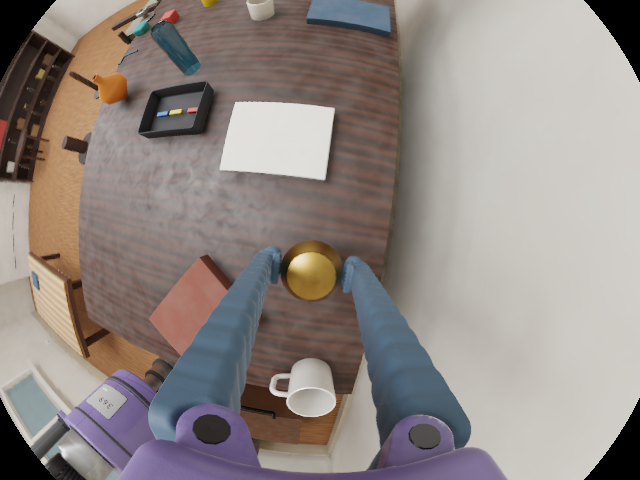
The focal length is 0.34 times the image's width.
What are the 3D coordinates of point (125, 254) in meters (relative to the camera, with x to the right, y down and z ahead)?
(-0.464, 0.035, 0.364)

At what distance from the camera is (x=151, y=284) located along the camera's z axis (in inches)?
14.71

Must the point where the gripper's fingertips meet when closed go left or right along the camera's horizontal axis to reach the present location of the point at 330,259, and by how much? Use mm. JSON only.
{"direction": "right", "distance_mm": 25}

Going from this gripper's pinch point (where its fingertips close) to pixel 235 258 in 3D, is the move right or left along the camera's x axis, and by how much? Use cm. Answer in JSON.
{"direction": "left", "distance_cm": 14.5}

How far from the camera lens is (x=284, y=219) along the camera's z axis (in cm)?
37.2

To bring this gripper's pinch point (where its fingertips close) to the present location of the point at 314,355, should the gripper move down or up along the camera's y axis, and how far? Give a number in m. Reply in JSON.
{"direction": "down", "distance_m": 0.198}

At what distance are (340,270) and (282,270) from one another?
0.08 metres

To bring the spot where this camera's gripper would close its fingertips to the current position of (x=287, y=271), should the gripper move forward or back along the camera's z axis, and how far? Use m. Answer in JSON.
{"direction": "back", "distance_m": 0.026}

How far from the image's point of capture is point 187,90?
1.053 ft

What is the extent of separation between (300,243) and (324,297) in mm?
81

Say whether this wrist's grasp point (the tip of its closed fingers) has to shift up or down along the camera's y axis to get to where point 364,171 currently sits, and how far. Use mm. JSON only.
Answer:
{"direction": "up", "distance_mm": 164}

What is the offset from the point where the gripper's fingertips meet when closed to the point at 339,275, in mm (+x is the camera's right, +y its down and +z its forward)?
(37, 7, -13)

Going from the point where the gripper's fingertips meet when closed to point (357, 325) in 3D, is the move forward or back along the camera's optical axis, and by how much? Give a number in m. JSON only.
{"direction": "forward", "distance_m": 0.097}

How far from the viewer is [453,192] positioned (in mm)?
565

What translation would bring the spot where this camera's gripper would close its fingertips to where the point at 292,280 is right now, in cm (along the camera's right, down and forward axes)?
(-2.5, 1.2, -2.7)

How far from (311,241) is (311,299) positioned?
78 mm

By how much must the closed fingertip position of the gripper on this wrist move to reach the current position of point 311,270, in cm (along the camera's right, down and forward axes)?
(0.0, -0.2, -3.2)

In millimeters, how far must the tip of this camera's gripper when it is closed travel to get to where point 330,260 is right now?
38

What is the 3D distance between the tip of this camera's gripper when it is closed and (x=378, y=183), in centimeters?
19.9

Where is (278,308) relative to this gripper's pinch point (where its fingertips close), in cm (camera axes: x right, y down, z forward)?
(-6.7, 8.9, 8.8)
